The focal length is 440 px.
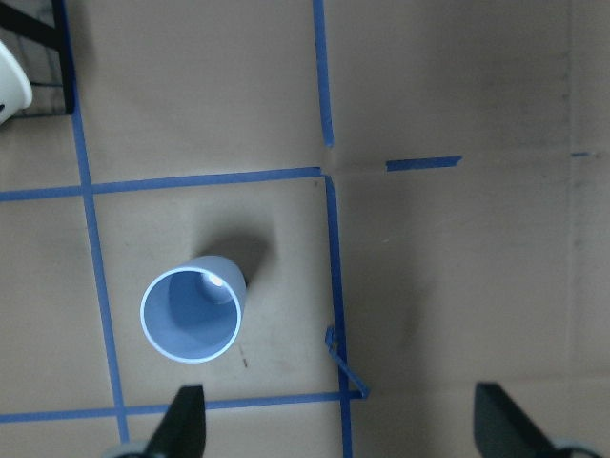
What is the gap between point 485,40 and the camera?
414 mm

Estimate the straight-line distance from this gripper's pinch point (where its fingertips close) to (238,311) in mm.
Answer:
200

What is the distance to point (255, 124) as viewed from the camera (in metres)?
0.426

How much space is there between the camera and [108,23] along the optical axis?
1.349 ft

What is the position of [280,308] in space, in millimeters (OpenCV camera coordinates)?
(-29, 83, 456)

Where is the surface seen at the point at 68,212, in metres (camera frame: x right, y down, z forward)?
(-0.240, -0.016, 0.439)

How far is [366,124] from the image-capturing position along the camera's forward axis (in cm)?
42.6

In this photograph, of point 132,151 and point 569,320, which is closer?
point 132,151

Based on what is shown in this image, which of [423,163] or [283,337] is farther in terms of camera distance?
[283,337]

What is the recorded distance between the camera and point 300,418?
475 millimetres

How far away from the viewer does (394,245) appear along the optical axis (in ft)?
1.460

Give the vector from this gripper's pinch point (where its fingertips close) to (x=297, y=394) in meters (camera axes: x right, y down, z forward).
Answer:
(-0.024, 0.119, 0.310)

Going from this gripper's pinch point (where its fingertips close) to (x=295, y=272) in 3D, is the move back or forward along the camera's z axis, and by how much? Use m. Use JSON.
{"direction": "forward", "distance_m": 0.289}

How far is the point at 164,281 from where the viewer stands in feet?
1.213

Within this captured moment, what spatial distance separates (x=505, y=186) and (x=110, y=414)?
47.6cm

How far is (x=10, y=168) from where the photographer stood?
0.431m

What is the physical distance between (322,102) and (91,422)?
16.40 inches

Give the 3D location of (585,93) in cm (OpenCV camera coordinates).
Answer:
(26.6, -13.0, 42.2)

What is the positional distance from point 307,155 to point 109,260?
227mm

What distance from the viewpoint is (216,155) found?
431mm

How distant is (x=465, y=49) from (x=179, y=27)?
26.9 centimetres

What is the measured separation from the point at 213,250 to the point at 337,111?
0.185 metres

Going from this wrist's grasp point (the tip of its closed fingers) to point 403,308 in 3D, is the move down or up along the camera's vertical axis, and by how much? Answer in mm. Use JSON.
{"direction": "down", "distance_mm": 24}

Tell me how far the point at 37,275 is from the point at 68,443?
18.9 centimetres
